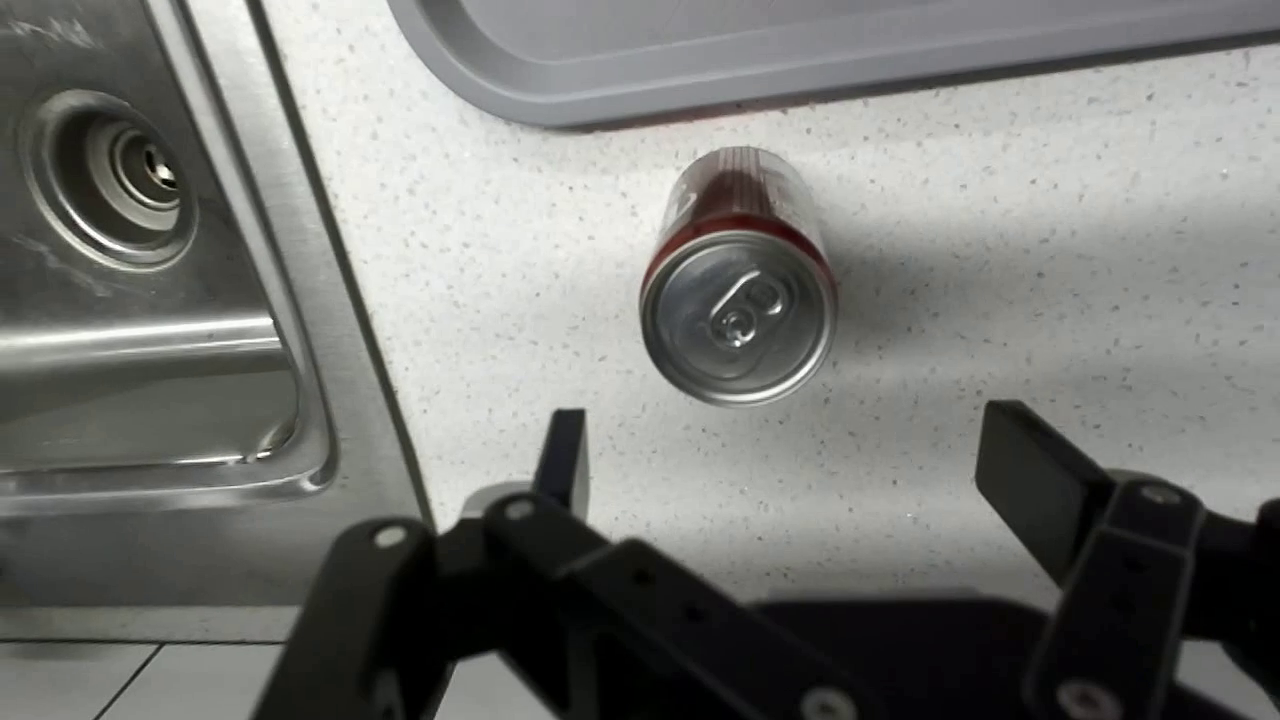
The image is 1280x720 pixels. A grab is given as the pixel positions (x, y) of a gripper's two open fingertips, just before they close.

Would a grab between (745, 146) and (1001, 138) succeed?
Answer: No

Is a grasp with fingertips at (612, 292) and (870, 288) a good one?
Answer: Yes

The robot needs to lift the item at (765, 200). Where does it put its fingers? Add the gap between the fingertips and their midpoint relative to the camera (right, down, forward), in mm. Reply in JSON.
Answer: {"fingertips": [[617, 282], [864, 281]], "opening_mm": 76, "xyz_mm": [29, -22, 228]}

